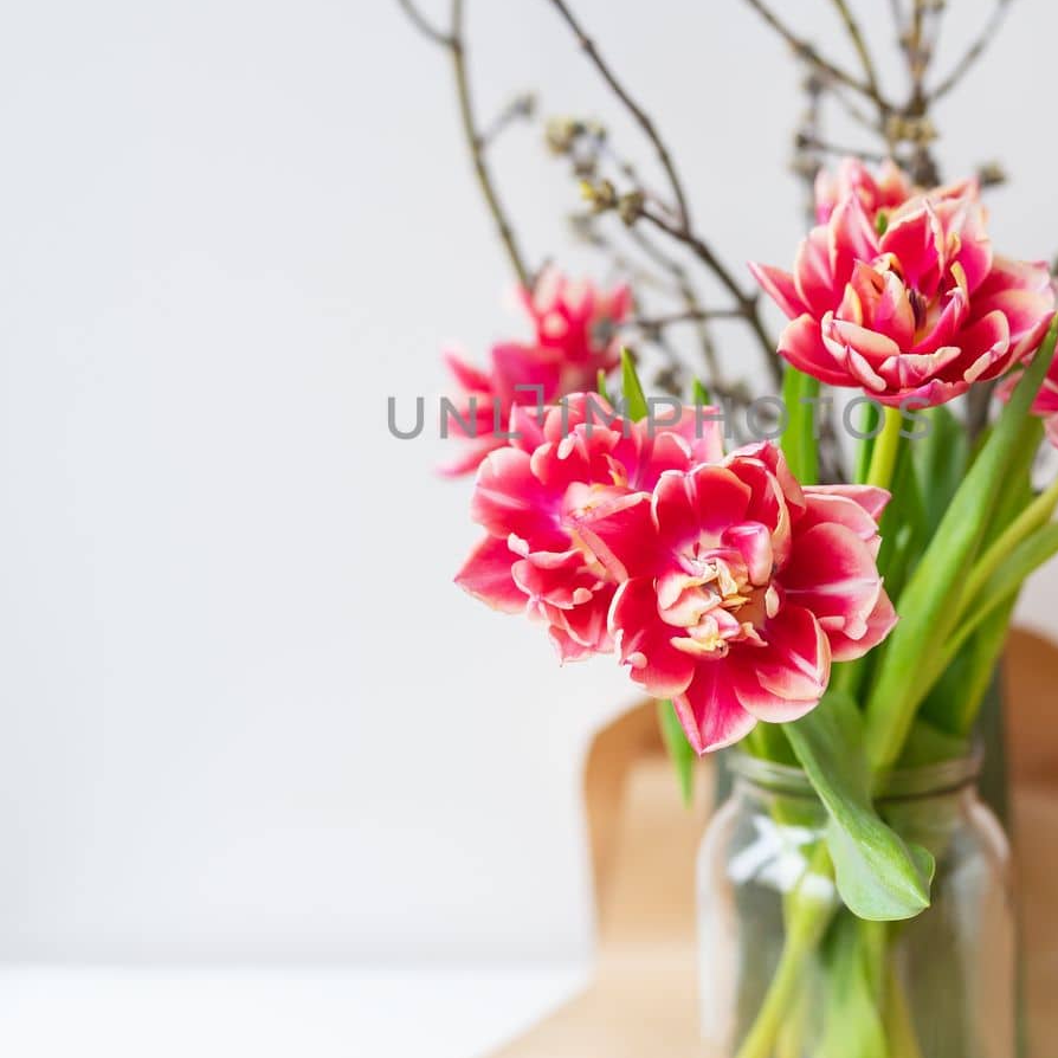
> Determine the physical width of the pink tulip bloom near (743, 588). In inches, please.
That'd be about 3.1 inches.
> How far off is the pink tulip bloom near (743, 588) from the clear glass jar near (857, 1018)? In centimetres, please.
About 20.8 centimetres.
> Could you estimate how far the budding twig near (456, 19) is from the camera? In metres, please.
Depth: 0.983 metres.
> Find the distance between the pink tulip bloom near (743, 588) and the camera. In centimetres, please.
Roughly 69.3 centimetres from the viewpoint.
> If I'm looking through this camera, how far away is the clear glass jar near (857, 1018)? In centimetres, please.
Depth: 83.1 centimetres.
